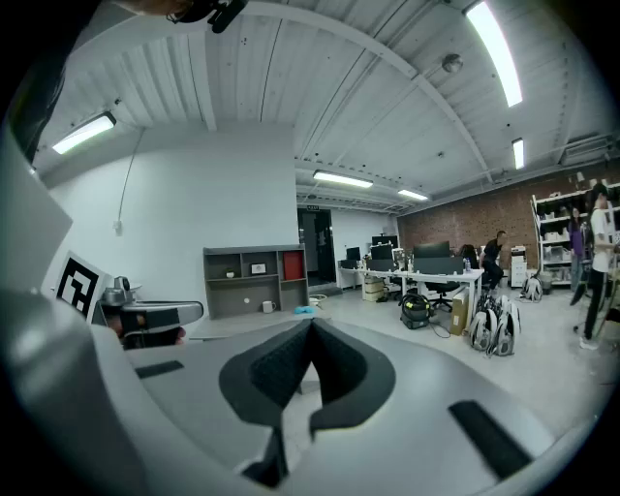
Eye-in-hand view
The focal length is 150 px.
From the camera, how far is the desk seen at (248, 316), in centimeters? 114.0
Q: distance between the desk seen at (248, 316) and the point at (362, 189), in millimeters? 3914
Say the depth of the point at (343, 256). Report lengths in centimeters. 477.4
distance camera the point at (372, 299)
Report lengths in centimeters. 326.4
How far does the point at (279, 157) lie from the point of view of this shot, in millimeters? 1513
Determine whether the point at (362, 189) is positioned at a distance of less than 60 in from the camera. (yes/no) No
